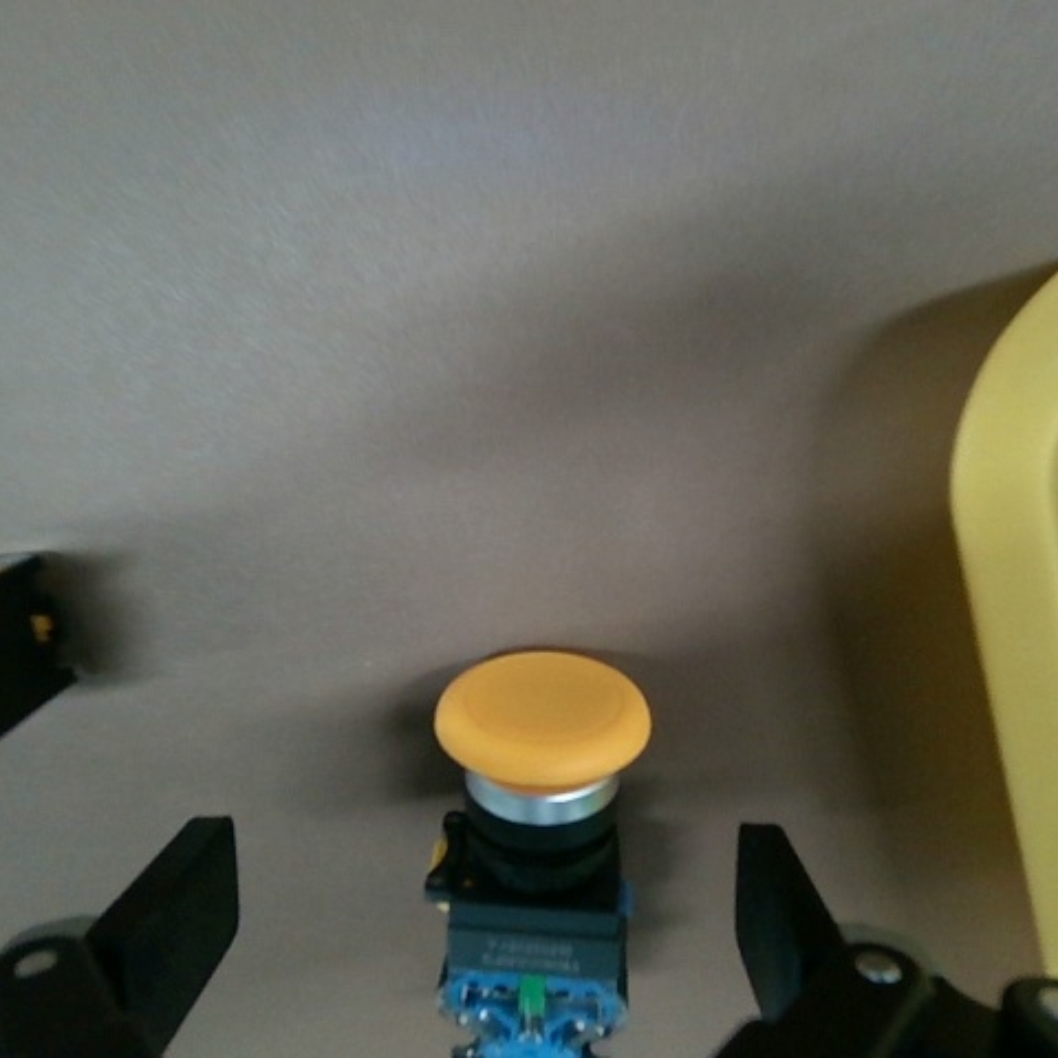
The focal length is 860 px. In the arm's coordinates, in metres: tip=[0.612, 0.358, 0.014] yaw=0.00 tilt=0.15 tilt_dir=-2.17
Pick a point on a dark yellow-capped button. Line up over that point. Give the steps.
Dark yellow-capped button: at (538, 761)
Going straight down, the gripper lands at: (496, 842)
Gap right in the image ≈ 0.011 m
Gap up in the image ≈ 0.029 m
Image right, in the arm's axes = (cos(yaw), sin(yaw)) = (cos(0.00), sin(0.00)) = (1.000, 0.000)
Image up, in the arm's axes = (-sin(yaw), cos(yaw)) = (0.000, 1.000)
Move = gap right × image right + gap up × image up = 0.011 × (1.000, 0.000) + 0.029 × (0.000, 1.000) = (0.011, 0.029) m
Goal = tip + move = (0.612, 0.358) + (0.011, 0.029) = (0.623, 0.387) m
Distance to move = √(0.011² + 0.029²) = 0.031 m
Already lined up (within 0.02 m)? 0.031 ≥ 0.02, so no
